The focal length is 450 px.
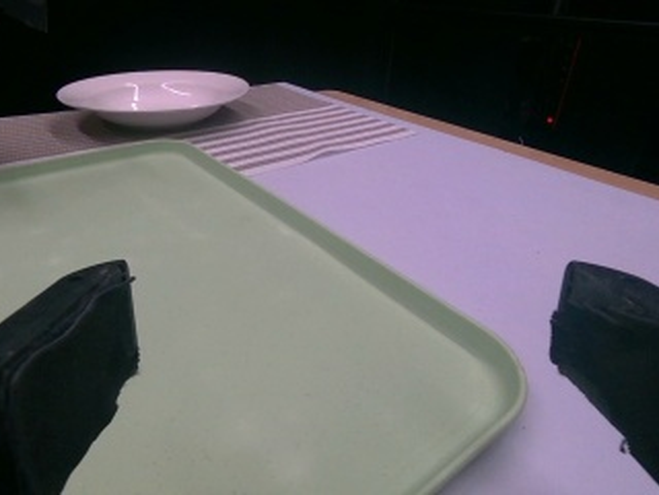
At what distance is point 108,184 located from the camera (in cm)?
34.9

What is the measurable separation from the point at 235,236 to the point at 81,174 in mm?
176

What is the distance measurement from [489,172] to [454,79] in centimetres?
132.1

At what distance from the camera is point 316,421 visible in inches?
6.81

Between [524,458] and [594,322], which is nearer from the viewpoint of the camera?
[594,322]

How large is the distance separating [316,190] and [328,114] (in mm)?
238

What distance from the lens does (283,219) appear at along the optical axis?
1.008ft

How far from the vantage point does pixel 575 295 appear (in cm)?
8.8

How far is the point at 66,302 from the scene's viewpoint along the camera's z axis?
0.065m

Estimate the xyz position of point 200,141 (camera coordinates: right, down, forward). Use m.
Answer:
(-0.134, -0.110, 0.459)

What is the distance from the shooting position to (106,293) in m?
0.070

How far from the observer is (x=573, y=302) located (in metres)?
0.088

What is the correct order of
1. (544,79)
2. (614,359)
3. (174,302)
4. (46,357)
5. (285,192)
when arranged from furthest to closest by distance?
1. (544,79)
2. (285,192)
3. (174,302)
4. (614,359)
5. (46,357)

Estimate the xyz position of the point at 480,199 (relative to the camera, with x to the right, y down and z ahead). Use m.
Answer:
(0.121, -0.039, 0.368)

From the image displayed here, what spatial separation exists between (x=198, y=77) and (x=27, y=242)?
398 millimetres

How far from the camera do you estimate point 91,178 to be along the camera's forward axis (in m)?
0.358

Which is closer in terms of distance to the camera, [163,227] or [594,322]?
[594,322]
